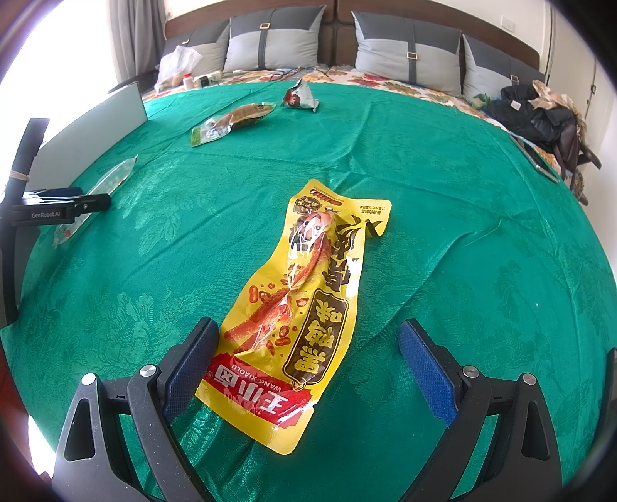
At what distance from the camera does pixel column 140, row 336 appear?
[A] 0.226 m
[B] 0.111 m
[B]
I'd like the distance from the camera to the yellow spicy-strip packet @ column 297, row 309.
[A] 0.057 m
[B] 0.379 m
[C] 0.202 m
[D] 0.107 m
[D]
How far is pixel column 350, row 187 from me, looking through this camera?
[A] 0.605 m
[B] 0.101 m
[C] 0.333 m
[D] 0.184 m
[D]
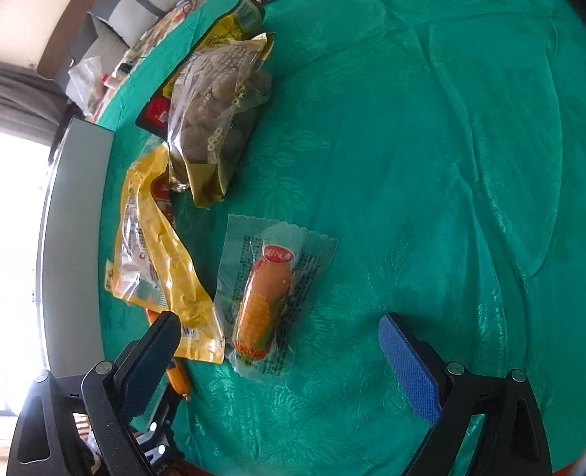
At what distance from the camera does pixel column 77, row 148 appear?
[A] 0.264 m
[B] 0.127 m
[A]
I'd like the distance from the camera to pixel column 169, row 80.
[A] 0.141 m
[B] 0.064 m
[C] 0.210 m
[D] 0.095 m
[A]
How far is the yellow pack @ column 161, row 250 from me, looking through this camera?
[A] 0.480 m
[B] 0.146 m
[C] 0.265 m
[B]
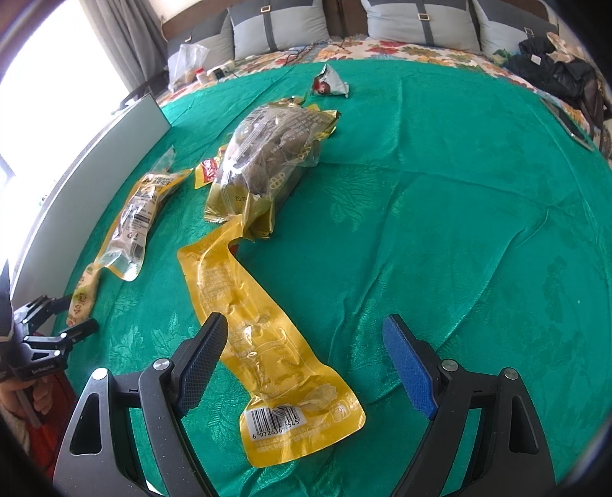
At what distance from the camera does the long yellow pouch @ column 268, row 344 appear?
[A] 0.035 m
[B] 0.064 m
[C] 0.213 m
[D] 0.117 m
[D]
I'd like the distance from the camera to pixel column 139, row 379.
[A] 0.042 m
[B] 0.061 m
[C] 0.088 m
[B]
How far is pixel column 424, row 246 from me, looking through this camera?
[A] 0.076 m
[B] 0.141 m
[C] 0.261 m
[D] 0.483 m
[B]
